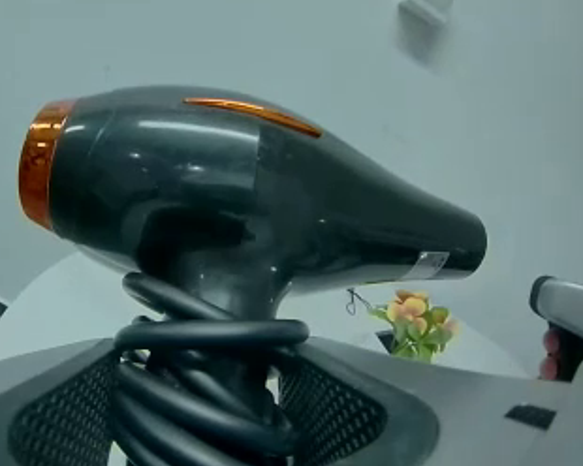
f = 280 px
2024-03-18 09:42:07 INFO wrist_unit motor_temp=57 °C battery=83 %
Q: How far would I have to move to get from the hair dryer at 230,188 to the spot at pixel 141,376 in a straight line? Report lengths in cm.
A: 6.3
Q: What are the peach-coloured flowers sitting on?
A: a white table
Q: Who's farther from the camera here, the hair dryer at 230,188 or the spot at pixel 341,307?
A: spot at pixel 341,307
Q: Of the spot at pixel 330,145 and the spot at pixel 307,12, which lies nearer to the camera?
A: spot at pixel 330,145
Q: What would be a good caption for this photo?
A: A dark hair dryer with its cord wrapped around the handle, in front of a white table with flowers.
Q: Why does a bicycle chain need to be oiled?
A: Oil reduces friction and wear between the chain's moving parts and helps prevent rust.
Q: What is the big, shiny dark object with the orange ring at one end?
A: a hair dryer
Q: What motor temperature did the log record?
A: The log recorded a motor temperature of 57 °C.
